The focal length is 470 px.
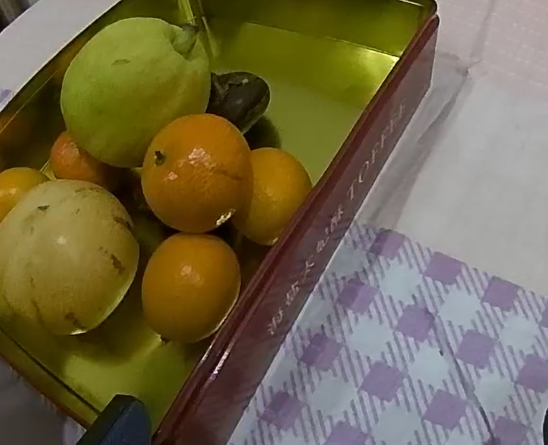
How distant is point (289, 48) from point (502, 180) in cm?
14.5

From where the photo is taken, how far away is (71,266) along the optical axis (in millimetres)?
157

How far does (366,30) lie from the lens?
24.0 cm

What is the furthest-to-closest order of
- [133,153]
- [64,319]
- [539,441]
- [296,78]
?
[296,78] > [133,153] > [64,319] > [539,441]

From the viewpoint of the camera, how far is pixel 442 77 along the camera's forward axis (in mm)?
234

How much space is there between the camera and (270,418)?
0.155m

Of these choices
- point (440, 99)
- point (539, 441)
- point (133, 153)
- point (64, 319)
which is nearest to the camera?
point (539, 441)

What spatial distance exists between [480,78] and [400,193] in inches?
3.70

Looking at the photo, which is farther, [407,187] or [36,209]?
[407,187]

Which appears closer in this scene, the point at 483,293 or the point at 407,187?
the point at 483,293

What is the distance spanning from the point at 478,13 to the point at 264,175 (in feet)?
0.667

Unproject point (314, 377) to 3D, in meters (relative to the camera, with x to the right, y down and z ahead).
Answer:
(0.014, 0.056, 0.161)

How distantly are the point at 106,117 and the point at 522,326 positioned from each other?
0.581 feet

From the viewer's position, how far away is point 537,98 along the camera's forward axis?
217 mm

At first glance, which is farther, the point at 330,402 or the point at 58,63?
the point at 58,63

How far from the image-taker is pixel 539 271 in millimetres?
166

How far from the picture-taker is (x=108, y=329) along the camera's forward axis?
18.4 cm

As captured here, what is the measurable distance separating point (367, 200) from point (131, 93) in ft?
0.352

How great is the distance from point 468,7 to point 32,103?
27.1cm

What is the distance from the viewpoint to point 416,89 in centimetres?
20.7

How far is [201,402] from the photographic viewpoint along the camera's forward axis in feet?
0.401

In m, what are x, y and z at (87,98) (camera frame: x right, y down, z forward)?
(-0.073, -0.048, 0.166)

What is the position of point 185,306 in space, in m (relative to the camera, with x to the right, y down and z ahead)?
(-0.030, 0.028, 0.155)
